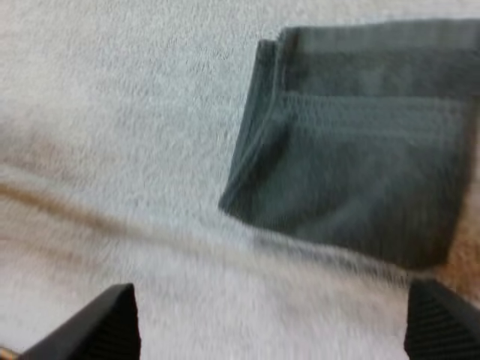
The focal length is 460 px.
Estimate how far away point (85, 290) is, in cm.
42.8
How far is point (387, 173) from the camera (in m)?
0.315
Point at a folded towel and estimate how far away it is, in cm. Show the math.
Location: (360, 143)
Endpoints: (331, 244), (386, 22)
Span in the image = √((386 - 331)² + (244 - 22)²) = 229 px
True span ≈ 16.1 cm
Depth = focal length · true span / span in the image = 460 · 16.1 / 229 = 32.3 cm
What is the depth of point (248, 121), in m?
0.367
